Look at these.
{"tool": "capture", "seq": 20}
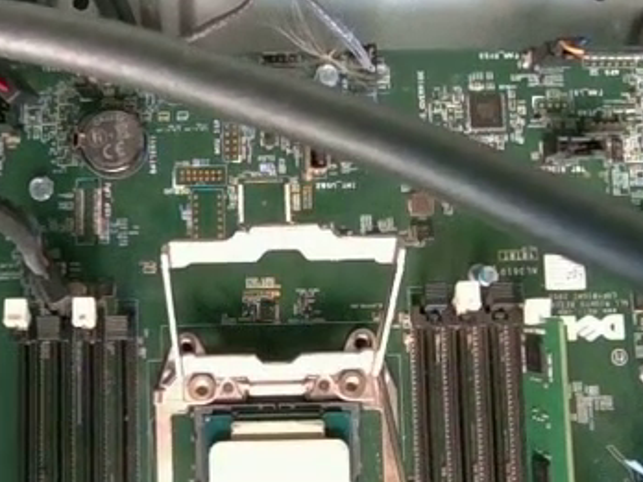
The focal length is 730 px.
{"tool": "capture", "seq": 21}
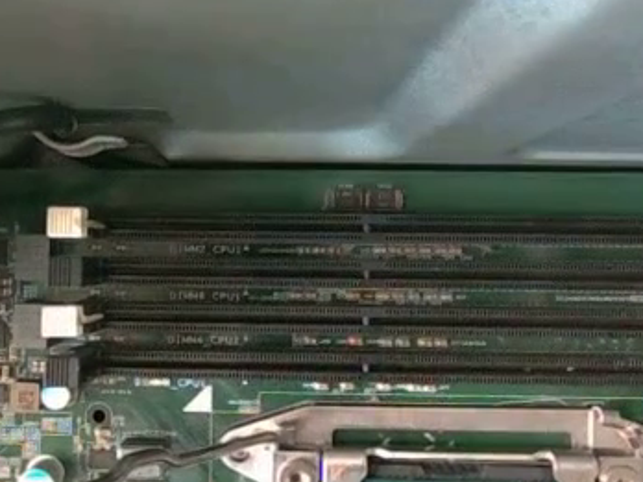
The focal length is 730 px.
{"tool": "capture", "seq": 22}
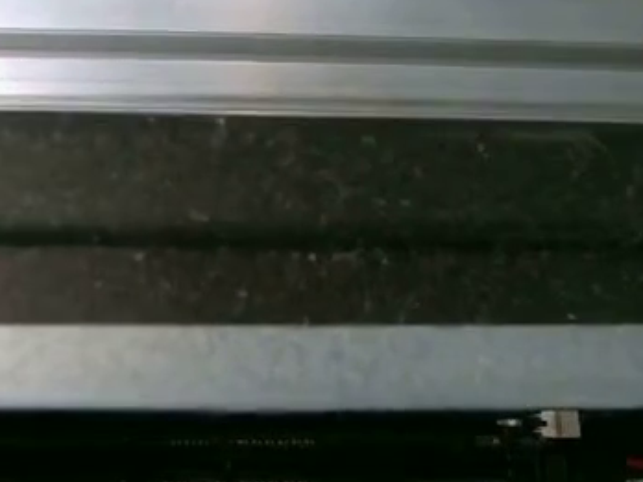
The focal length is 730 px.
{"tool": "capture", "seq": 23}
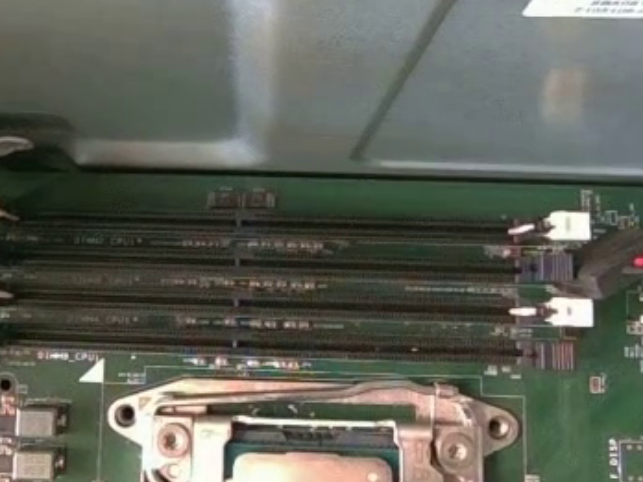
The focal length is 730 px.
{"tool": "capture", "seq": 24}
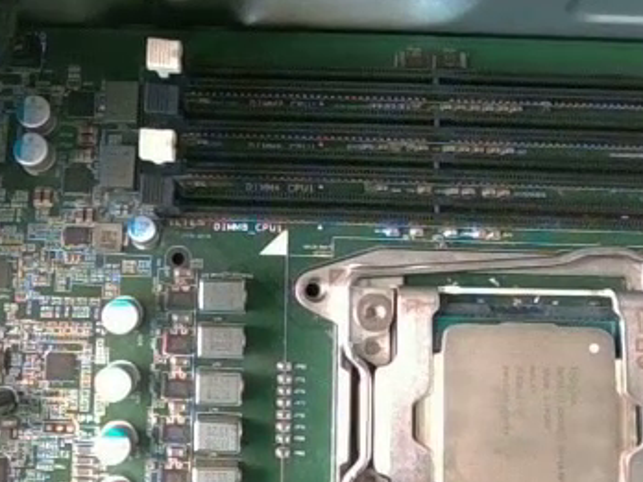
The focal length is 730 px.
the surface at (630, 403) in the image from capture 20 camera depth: 25cm
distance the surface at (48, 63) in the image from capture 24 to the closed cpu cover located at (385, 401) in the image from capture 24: 11cm
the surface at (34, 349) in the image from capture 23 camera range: 18cm
